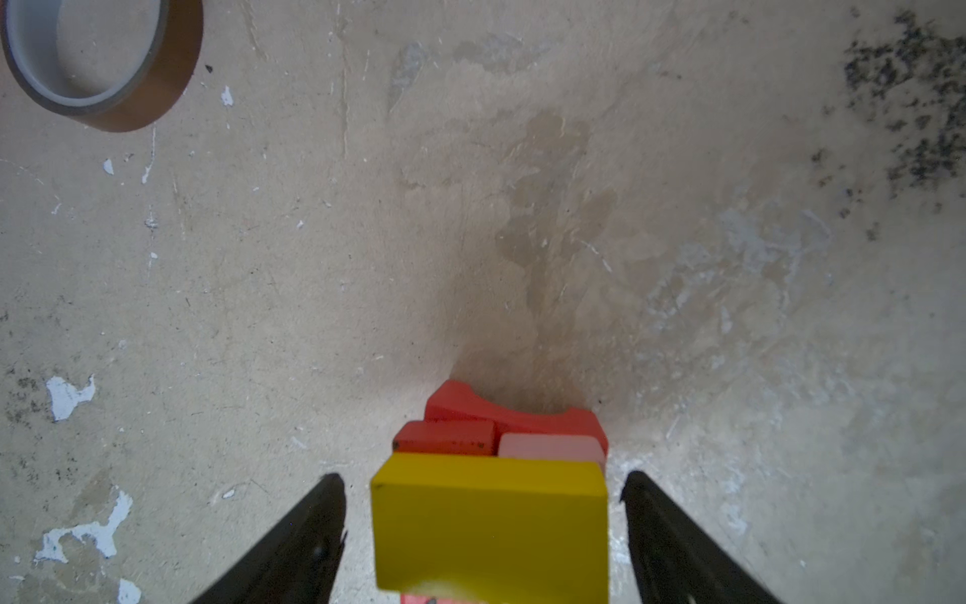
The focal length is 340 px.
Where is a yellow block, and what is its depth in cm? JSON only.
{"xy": [491, 529], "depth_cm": 8.3}
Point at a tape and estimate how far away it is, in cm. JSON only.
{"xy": [139, 99], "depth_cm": 15.1}
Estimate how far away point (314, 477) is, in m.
0.153
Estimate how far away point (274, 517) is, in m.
0.157
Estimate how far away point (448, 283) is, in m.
0.143
